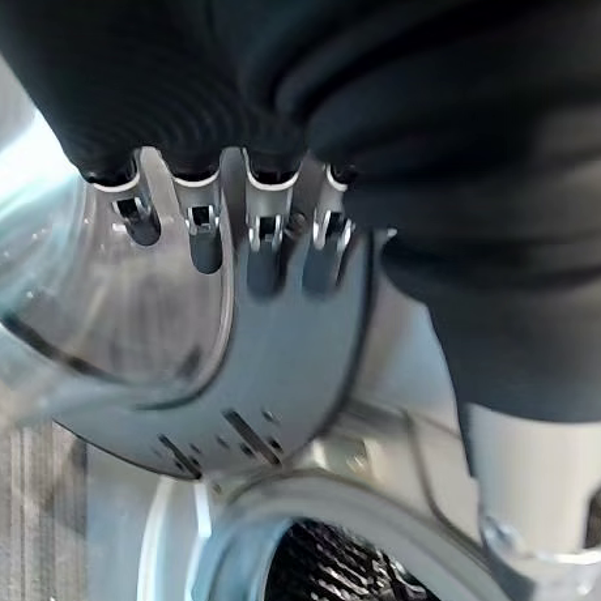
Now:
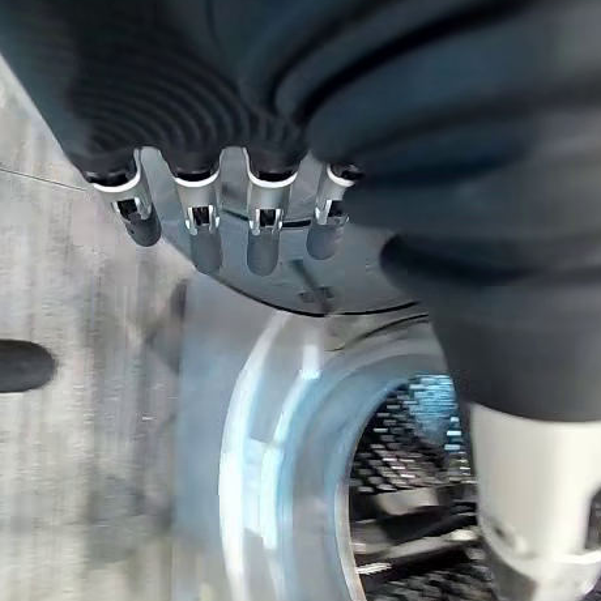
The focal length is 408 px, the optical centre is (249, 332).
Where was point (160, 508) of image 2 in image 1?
out of view
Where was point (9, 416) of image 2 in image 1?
out of view
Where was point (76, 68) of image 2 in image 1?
on the gripper
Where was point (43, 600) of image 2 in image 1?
out of view
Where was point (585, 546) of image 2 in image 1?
on the gripper
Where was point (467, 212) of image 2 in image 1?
on the gripper
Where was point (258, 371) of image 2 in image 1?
[159, 531]
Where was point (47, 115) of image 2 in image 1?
on the gripper
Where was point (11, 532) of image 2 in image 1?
out of view
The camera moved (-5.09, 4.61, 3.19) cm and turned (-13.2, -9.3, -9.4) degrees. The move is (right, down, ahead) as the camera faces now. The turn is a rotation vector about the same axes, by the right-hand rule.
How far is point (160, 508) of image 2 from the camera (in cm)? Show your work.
In image 1: out of view, so can't triangulate
Depth ~ 59.4 cm
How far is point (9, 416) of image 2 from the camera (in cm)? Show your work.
In image 1: out of view, so can't triangulate
Depth ~ 50.8 cm
